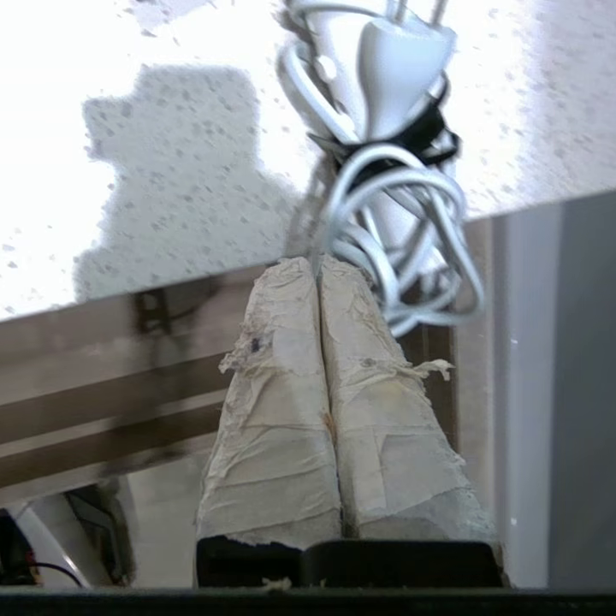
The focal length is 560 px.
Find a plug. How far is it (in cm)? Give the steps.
Pixel: (406, 48)
Endpoints: (359, 77), (439, 77)
Size in pixels = 439 − 359 = 80 px
Actual size ≈ 2.9 cm
Distance from the camera = focal length × actual size ÷ size in pixels = 560 × 2.9 ÷ 80 = 20.3 cm
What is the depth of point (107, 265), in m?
0.224
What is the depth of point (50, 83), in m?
0.199
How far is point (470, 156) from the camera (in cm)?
26.8
